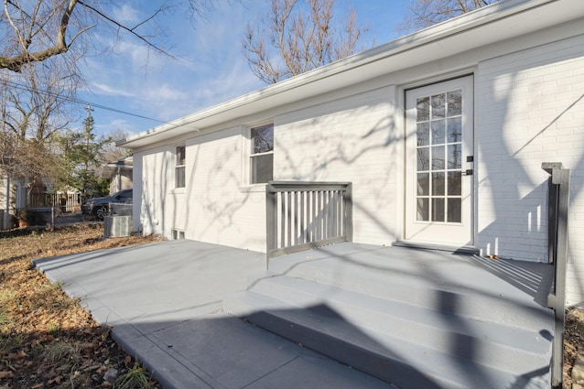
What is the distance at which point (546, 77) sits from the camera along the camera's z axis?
3.03 meters

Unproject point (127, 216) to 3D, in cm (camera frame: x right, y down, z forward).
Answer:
(-474, 63, 863)

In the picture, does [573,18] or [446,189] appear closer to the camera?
[573,18]

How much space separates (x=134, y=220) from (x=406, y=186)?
9454mm

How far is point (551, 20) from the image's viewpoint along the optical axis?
287 cm

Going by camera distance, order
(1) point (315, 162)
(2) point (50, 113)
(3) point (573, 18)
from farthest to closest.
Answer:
(2) point (50, 113)
(1) point (315, 162)
(3) point (573, 18)

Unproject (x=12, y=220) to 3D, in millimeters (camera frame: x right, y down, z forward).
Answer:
(-10624, 973, 11378)

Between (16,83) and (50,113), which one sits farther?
(50,113)

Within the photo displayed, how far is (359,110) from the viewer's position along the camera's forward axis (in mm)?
4468

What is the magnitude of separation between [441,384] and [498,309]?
70cm

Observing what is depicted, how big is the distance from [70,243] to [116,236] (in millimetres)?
1126

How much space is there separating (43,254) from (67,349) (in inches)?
193

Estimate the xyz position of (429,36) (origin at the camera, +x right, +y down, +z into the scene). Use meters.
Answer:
(1.47, -1.69, 3.20)

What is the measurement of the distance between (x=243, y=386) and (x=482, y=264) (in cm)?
247

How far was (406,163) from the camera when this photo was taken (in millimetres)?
4132

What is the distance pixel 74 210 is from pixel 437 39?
2436 cm

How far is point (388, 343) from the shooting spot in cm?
202

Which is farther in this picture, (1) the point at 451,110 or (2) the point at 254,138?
(2) the point at 254,138

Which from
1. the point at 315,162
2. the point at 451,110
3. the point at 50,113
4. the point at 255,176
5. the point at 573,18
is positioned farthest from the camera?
the point at 50,113

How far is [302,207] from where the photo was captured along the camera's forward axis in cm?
387

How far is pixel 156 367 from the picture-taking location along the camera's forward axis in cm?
212

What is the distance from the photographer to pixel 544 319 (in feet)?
6.11

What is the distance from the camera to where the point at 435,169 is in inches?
153
